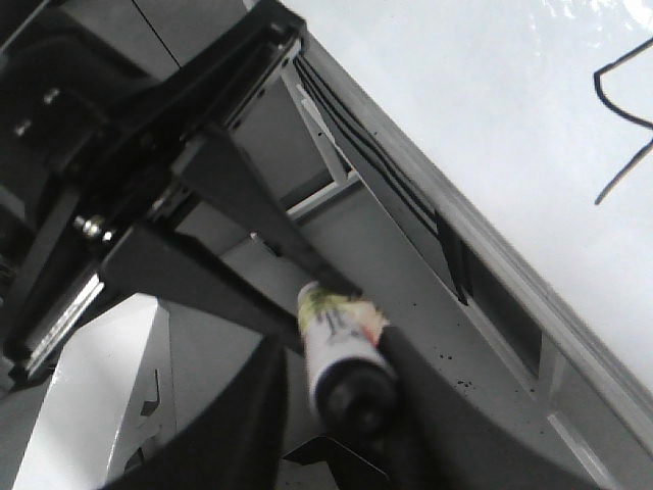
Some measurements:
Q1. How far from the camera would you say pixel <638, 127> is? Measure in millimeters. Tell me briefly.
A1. It's about 212 mm away.

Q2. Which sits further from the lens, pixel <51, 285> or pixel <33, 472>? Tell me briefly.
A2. That would be pixel <33, 472>.

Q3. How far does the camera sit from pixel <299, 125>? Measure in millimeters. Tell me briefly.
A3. About 1176 mm.

